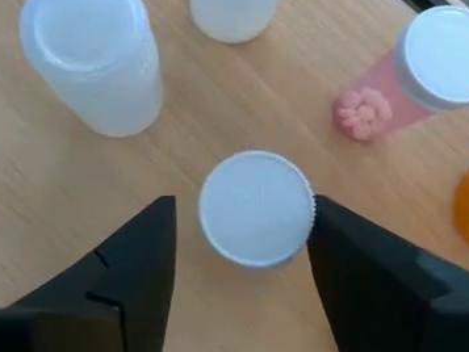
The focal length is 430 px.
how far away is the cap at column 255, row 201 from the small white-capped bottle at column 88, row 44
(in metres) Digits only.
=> 0.061
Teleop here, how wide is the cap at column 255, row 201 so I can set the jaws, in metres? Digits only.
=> 0.025
